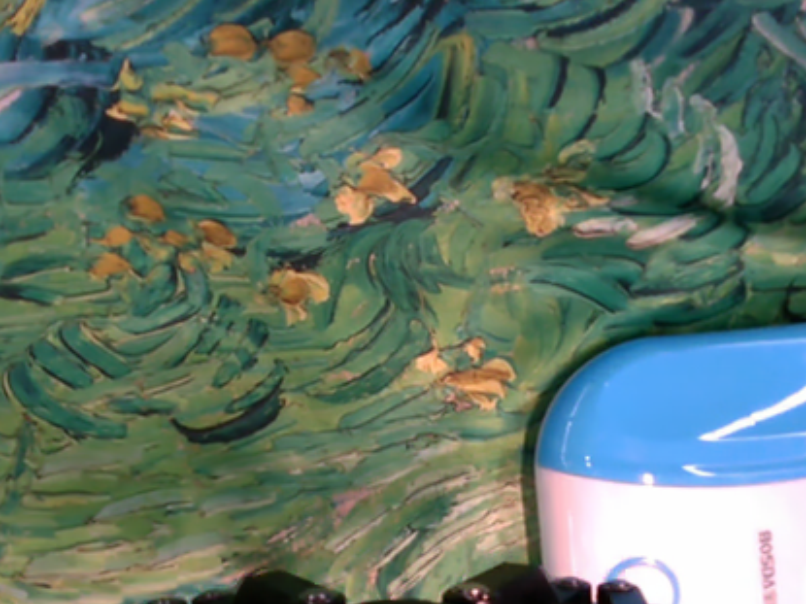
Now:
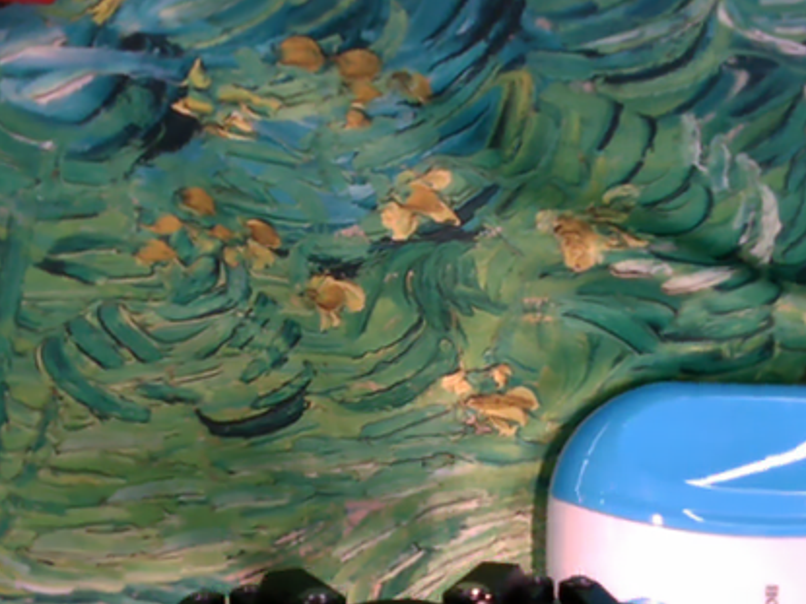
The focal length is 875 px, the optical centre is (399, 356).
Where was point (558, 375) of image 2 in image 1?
[532, 343]
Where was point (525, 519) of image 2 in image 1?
[514, 489]
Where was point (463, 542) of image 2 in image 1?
[455, 519]
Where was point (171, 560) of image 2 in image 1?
[167, 569]
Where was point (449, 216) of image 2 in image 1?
[405, 194]
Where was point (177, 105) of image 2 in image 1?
[112, 111]
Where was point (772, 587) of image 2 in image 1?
[764, 533]
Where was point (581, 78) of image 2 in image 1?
[523, 35]
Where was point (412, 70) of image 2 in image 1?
[349, 46]
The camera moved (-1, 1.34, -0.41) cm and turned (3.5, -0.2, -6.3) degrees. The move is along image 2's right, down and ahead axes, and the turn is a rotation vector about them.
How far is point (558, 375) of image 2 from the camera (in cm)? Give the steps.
Same point in image 1: (532, 343)
Lens distortion: small
With the camera's turn undone = (532, 343) rotated by (-3.5, 0.2, 6.3) degrees = (533, 411)
Shift in y = 411 - 375 = 36 px
Pixels from centre = 411 - 356 = 55 px
Depth = (focal length * move down - pixels from centre * move ahead) / shift = (875 * 1.34 - 55 * (-0.41)) / 36 = (1172.5 - (-22.55)) / 36 = 1195.05 / 36 = 33.2 cm
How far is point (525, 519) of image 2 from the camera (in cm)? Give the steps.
Same point in image 1: (514, 489)
Lens distortion: small
With the camera's turn undone = (514, 489) rotated by (-3.5, 0.2, 6.3) degrees = (500, 556)
Shift in y = 556 - 519 = 37 px
Pixels from centre = 556 - 356 = 200 px
Depth = (focal length * move down - pixels from centre * move ahead) / shift = (875 * 1.34 - 200 * (-0.41)) / 37 = (1172.5 - (-82)) / 37 = 1254.5 / 37 = 33.9 cm
